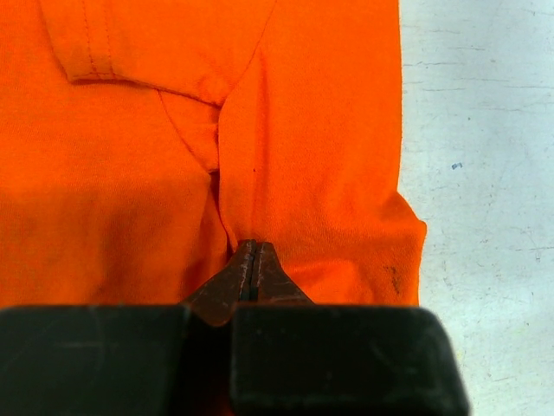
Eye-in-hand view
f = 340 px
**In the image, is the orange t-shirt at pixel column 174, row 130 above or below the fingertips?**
Above

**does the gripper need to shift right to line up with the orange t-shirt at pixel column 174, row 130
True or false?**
False

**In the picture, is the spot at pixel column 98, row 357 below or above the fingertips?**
Below

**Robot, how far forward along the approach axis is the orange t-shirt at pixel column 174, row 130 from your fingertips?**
33 millimeters

